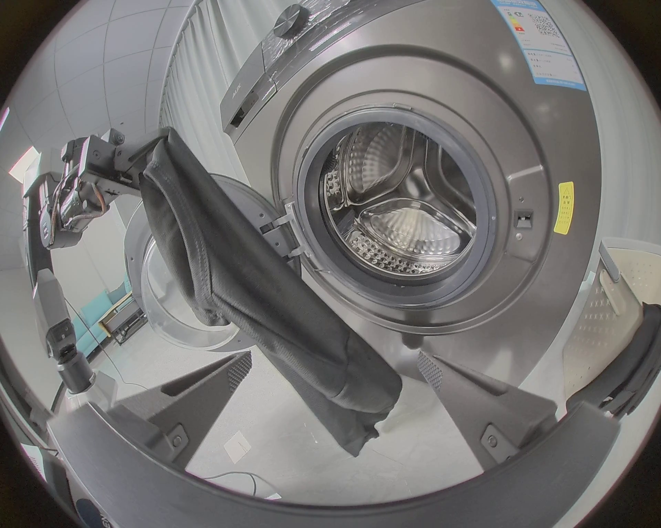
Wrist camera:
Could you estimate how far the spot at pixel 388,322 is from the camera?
35.5 cm.
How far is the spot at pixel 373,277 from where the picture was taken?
39.3 cm.
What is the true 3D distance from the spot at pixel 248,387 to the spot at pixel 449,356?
69.8 cm.
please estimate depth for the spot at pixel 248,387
57.7 cm.
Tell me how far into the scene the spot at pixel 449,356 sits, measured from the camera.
29.6 cm.
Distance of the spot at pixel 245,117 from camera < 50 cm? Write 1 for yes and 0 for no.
1
